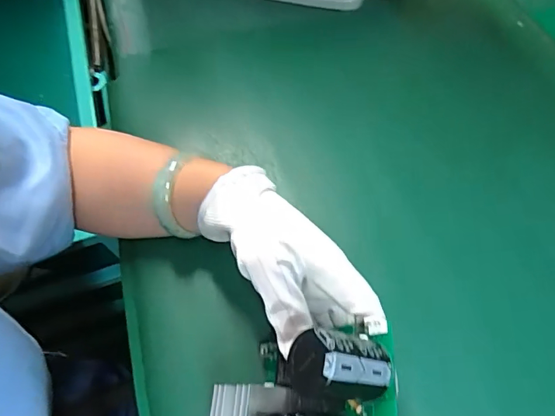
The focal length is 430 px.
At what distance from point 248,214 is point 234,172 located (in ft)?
0.125

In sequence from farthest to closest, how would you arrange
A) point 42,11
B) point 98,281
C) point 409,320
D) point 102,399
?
point 42,11, point 98,281, point 102,399, point 409,320

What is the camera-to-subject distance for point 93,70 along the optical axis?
0.655m

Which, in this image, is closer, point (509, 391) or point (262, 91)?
point (509, 391)

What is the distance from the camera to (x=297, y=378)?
0.230 m

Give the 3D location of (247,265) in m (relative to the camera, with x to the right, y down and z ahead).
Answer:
(-0.017, 0.035, 0.274)

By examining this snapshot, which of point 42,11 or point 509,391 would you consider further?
point 42,11

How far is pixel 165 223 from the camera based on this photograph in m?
0.337

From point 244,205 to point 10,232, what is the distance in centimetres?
14.9

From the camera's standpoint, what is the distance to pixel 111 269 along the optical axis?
0.624 meters

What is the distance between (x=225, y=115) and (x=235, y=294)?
20.6cm

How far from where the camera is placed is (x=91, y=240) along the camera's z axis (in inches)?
20.86

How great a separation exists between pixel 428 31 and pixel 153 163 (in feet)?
1.113

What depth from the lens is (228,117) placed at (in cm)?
47.1

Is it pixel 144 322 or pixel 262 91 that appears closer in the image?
pixel 144 322

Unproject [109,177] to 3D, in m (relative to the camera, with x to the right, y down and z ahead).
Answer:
(-0.128, -0.025, 0.350)

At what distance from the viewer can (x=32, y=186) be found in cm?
32.2

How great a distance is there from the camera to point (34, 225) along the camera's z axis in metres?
0.319

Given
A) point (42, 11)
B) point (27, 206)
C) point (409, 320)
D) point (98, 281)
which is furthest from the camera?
point (42, 11)

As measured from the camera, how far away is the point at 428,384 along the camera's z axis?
333mm

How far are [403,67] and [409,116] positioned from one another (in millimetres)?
59

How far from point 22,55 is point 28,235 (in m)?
0.571

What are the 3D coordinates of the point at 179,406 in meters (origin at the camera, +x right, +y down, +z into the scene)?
(-0.069, 0.144, 0.328)
